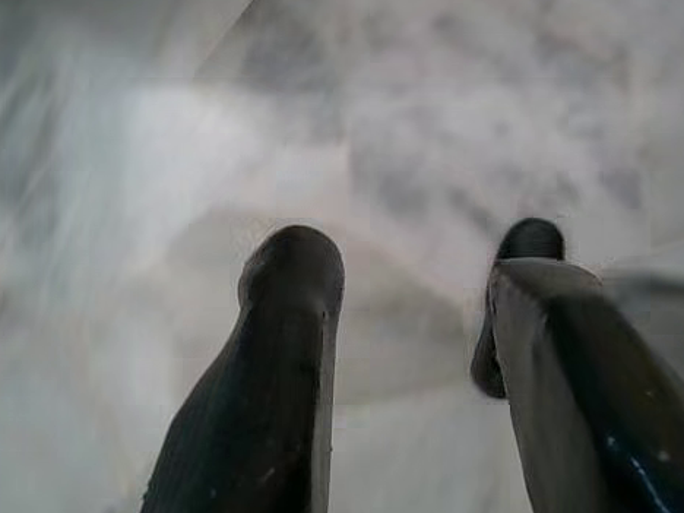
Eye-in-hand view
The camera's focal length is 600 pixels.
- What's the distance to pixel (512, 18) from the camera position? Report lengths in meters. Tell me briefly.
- The depth of pixel (512, 18) is 0.611 meters.
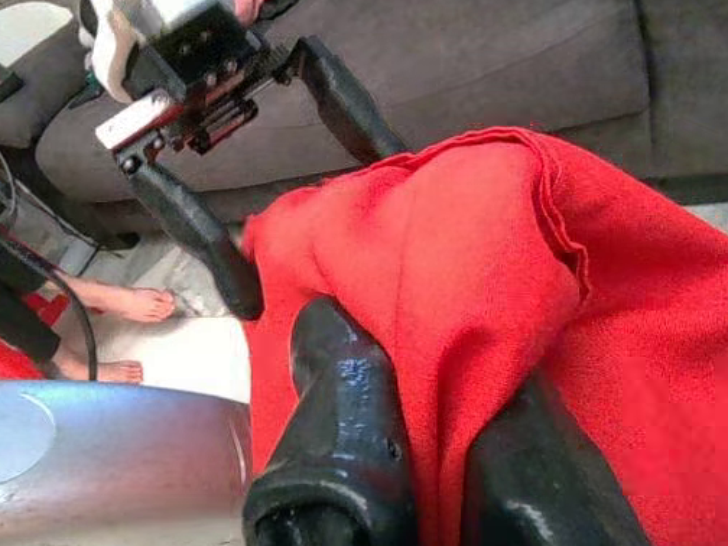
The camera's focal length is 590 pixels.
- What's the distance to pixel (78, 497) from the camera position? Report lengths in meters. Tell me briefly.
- The depth of pixel (78, 497) is 0.248 meters.
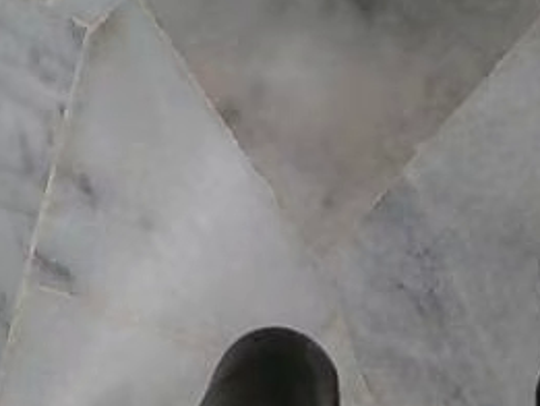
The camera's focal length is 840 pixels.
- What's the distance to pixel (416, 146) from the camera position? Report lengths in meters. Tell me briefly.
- The depth of pixel (416, 146) is 0.657 meters.
